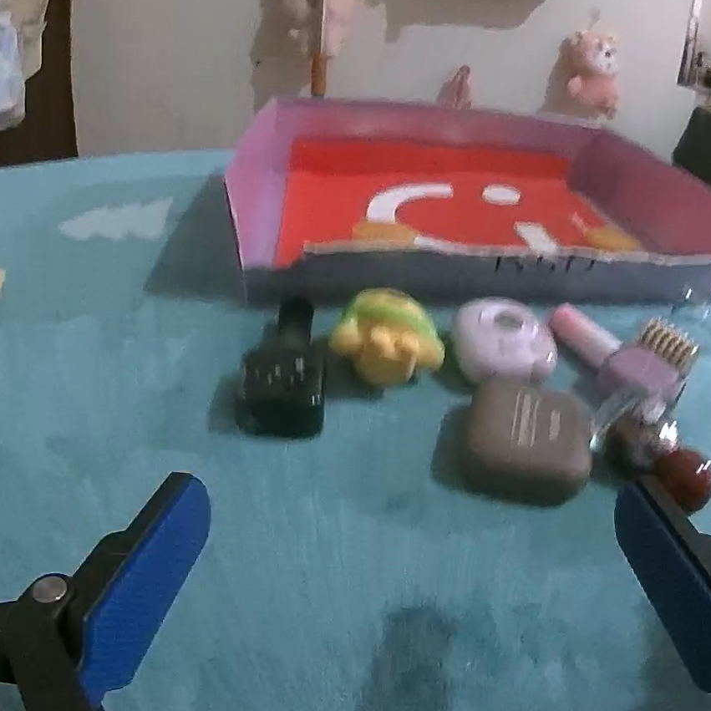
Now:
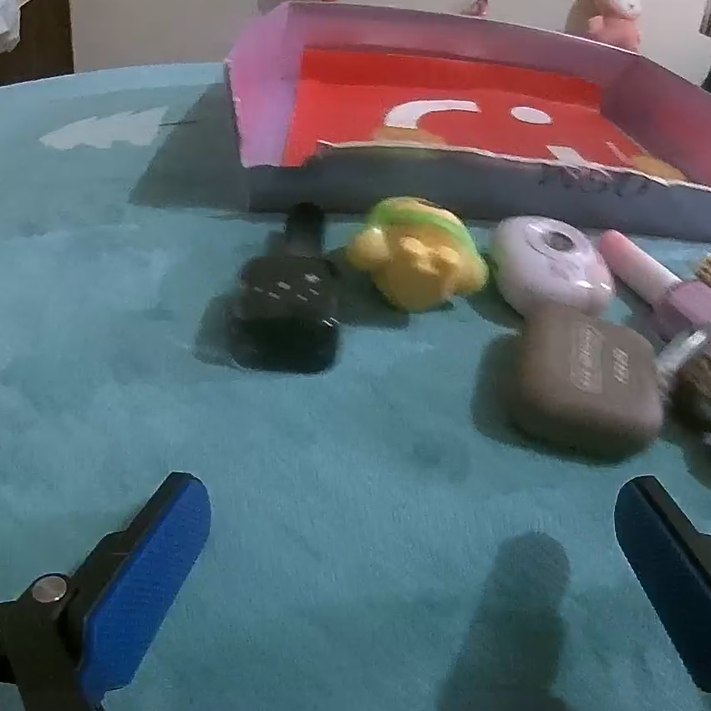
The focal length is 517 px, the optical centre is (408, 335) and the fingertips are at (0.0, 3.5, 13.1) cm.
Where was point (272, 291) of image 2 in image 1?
[269, 373]
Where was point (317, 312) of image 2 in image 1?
[306, 390]
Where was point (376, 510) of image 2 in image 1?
[351, 547]
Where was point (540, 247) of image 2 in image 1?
[491, 328]
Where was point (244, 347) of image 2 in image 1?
[247, 419]
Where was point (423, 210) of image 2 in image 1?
[391, 303]
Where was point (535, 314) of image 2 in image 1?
[485, 386]
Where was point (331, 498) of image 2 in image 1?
[314, 540]
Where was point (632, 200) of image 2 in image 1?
[582, 275]
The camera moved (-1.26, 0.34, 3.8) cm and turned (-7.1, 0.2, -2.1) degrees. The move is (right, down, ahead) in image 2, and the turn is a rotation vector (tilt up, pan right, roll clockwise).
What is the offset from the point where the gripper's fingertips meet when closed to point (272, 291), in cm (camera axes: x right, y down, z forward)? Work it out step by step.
Match in image 1: (269, 373)
Lens distortion: too large to triangulate
Depth by eye ≈ 15.1 cm
Right of the camera = (x - centre x) * depth / focal length = (272 - 408) * 15.1 / 517 = -4.0 cm
Down from the camera = (y - centre y) * depth / focal length = (291 - 335) * 15.1 / 517 = -1.3 cm
From the fingertips = (right, down, depth) - fingertips = (-4.0, -1.3, 15.1) - (0.0, 3.5, 13.1) = (-4.0, -4.8, 2.0) cm
If I closed now, would that point be between the fingertips? no
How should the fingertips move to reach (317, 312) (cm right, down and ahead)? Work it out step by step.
Match in image 1: (306, 390)
Lens distortion: too large to triangulate
Depth by eye ≈ 14.8 cm
Right of the camera = (x - centre x) * depth / focal length = (317 - 408) * 14.8 / 517 = -2.6 cm
Down from the camera = (y - centre y) * depth / focal length = (312 - 335) * 14.8 / 517 = -0.7 cm
From the fingertips = (right, down, depth) - fingertips = (-2.6, -0.7, 14.8) - (0.0, 3.5, 13.1) = (-2.6, -4.2, 1.7) cm
If I closed now, would that point be between the fingertips? no
